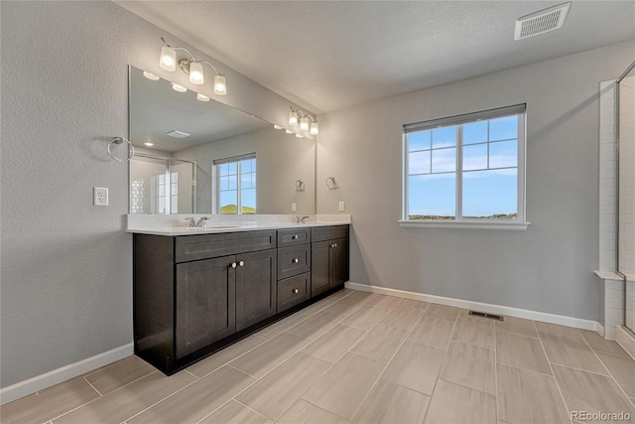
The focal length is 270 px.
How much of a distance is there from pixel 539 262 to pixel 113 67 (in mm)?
3738

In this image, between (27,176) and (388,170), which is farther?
(388,170)

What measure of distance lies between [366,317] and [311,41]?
2.46 metres

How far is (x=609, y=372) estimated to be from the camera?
1.65m

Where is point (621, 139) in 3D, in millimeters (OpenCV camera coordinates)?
(2372, -565, 2086)

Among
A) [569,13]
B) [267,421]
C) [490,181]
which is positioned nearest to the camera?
[267,421]

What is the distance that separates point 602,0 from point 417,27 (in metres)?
1.13

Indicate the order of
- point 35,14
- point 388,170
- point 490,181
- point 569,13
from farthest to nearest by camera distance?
point 388,170
point 490,181
point 569,13
point 35,14

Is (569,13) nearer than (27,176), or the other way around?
(27,176)

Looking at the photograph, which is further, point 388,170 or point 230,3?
point 388,170

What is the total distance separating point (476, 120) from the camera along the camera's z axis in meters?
2.75

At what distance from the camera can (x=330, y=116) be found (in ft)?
11.9

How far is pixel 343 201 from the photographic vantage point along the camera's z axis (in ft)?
11.6

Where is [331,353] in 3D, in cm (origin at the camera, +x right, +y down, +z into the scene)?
(10, 99, 189)

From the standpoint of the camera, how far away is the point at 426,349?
1.94 meters

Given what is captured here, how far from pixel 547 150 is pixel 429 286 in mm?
1699

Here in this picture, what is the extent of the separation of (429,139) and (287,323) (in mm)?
2461

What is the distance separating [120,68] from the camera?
5.98 ft

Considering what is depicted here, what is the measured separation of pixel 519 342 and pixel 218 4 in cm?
326

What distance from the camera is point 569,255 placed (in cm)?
232

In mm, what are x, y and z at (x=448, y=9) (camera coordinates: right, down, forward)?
(899, -1384, 1828)

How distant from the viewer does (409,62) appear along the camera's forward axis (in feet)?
8.02

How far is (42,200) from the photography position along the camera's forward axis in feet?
5.00
